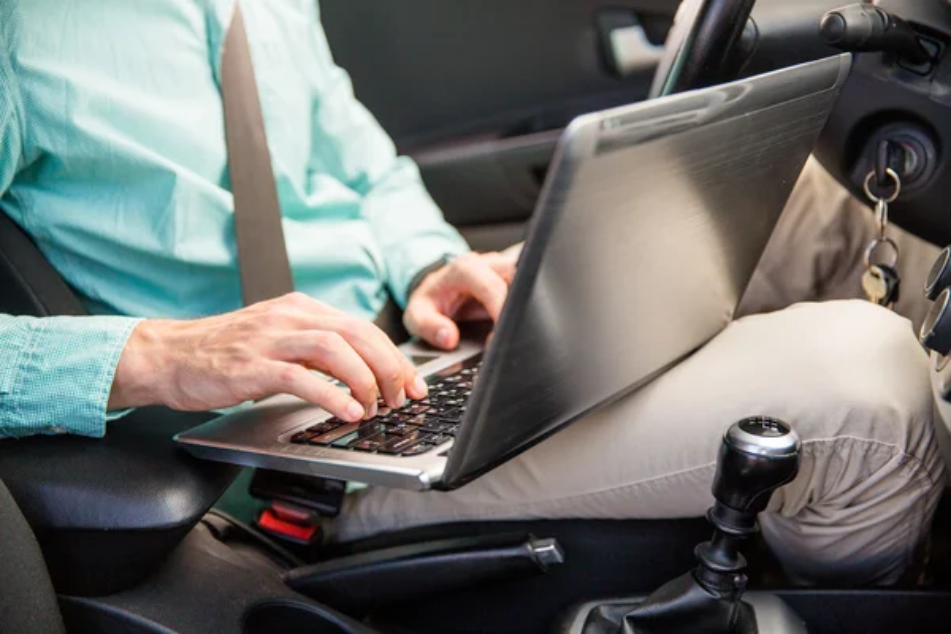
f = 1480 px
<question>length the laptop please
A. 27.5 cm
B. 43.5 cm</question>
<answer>B</answer>
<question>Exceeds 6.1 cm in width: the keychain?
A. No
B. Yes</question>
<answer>A</answer>
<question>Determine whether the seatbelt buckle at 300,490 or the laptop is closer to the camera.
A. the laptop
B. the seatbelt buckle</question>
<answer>A</answer>
